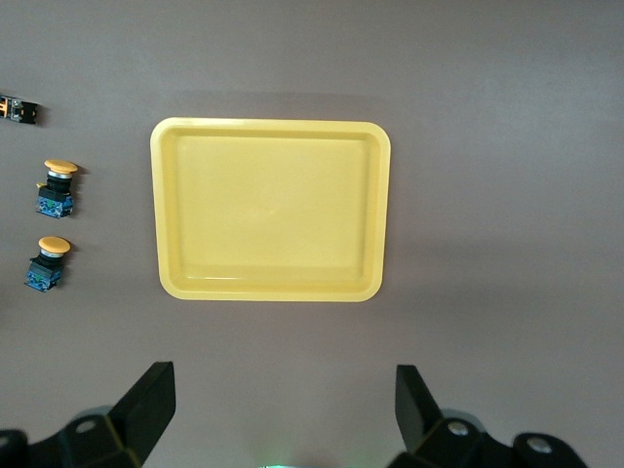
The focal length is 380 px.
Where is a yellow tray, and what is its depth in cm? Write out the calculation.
Pixel: (269, 205)
Endpoints: (155, 207), (385, 212)
Size in pixels = √((385 - 155)² + (212 - 207)²) = 230 px
Actual size ≈ 33.2 cm
Distance = focal length · actual size / size in pixels = 380 · 33.2 / 230 = 54.9 cm
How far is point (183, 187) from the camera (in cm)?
55.8
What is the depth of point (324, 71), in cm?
52.9
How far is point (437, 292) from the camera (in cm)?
60.4
